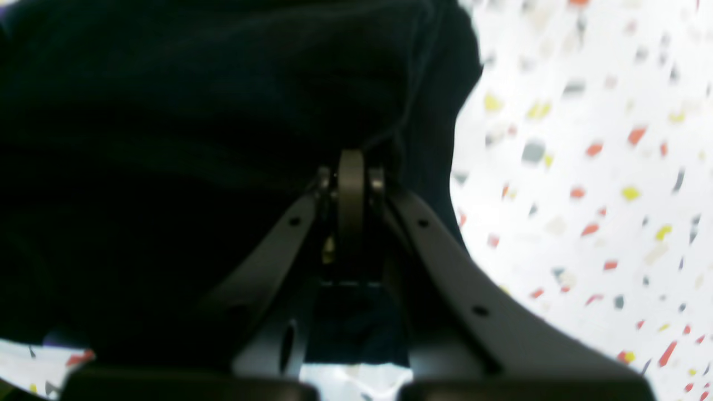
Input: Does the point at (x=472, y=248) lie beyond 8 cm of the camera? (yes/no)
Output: yes
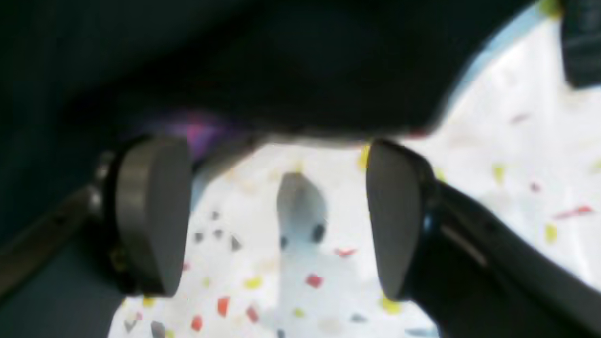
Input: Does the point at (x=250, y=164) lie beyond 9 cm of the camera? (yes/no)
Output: yes
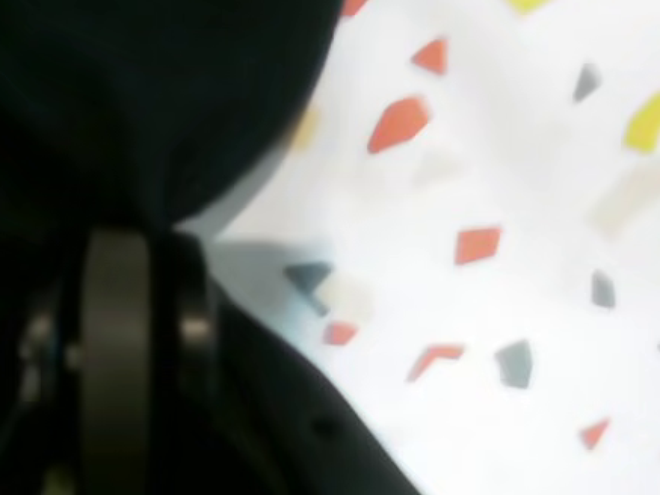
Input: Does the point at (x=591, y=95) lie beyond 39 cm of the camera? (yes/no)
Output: no
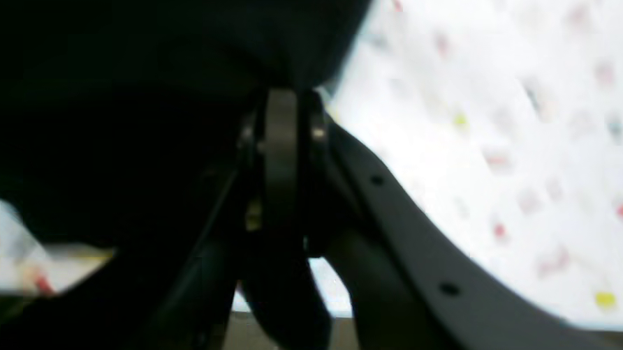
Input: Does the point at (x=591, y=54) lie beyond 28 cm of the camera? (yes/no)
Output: no
